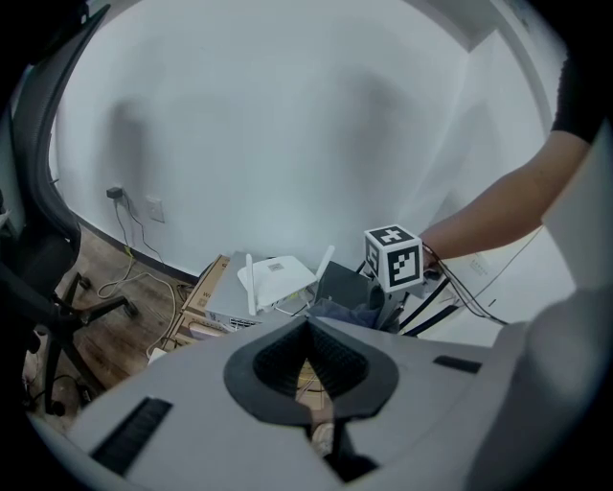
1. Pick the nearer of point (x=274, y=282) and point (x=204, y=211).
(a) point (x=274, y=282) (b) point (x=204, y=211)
(a) point (x=274, y=282)
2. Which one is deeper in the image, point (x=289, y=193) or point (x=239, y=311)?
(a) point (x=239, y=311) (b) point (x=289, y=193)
(b) point (x=289, y=193)
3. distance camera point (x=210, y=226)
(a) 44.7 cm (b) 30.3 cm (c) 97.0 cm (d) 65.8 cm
(a) 44.7 cm
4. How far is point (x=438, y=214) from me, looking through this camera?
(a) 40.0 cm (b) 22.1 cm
(a) 40.0 cm
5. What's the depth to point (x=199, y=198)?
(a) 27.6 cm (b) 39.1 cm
(b) 39.1 cm
